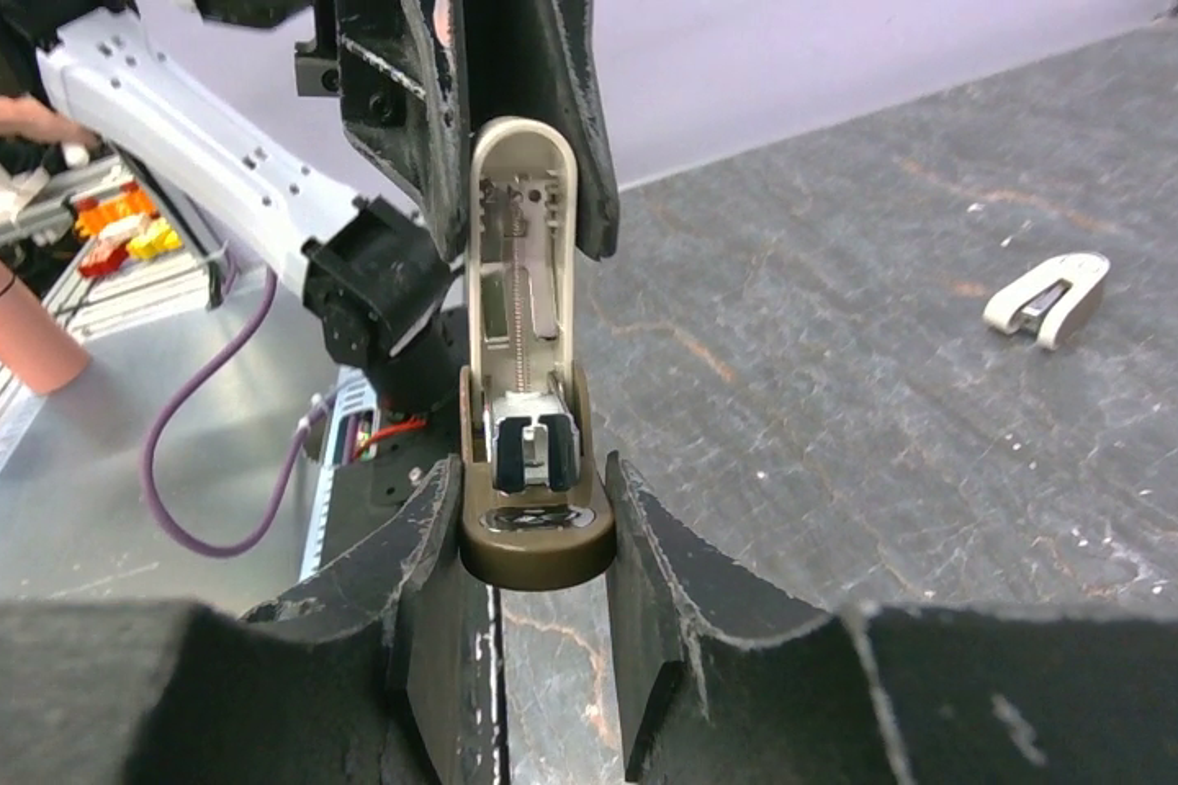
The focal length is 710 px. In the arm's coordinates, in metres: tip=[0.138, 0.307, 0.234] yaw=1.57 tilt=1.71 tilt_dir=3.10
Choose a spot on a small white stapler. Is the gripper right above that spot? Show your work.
Small white stapler: at (1044, 303)
Spot straight below the gripper: (540, 474)
Offset right in the image ≈ 0.248 m
Offset up in the image ≈ 0.237 m
Image right, in the arm's axes = (cos(yaw), sin(yaw)) = (cos(1.57), sin(1.57)) = (0.001, 1.000)
Image up, in the arm's axes = (-sin(yaw), cos(yaw)) = (-1.000, 0.001)
Move = offset right * image right + offset up * image up = 0.248 * (0.001, 1.000) + 0.237 * (-1.000, 0.001) = (-0.237, 0.248) m
New position = tip + move = (0.138, 0.307) + (-0.237, 0.248) = (-0.099, 0.555) m
Length of the move = sqrt((-0.237)^2 + 0.248^2) = 0.343 m
Lined up (within 0.02 m)? 0.343 >= 0.02, so no
